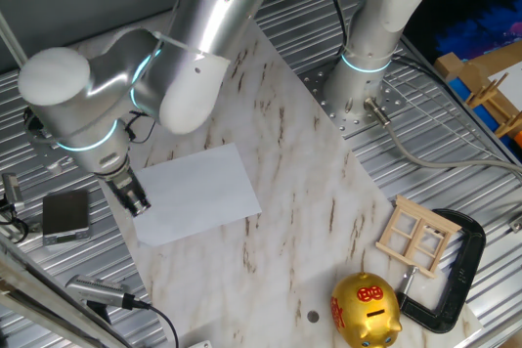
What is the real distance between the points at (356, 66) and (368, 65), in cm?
2.8
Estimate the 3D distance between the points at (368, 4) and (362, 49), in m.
0.111
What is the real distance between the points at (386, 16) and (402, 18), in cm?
4.1
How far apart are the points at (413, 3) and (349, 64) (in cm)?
21.1
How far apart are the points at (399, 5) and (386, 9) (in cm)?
2.6
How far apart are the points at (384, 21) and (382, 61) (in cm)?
12.8
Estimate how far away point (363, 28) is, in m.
0.984
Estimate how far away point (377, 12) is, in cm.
92.6
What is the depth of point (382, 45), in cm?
100.0
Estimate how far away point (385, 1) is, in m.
0.884
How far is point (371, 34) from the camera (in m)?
0.979
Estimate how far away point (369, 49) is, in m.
1.014
